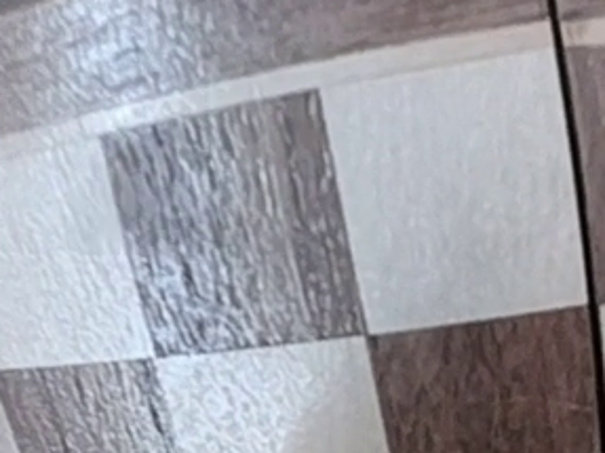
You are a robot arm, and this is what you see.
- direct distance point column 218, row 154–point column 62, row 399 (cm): 4.5
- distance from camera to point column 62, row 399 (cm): 10.1
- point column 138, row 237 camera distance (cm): 9.2
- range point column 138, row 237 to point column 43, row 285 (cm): 1.8
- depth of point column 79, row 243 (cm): 9.4
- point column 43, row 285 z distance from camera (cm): 9.7
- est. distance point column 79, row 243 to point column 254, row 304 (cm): 2.6
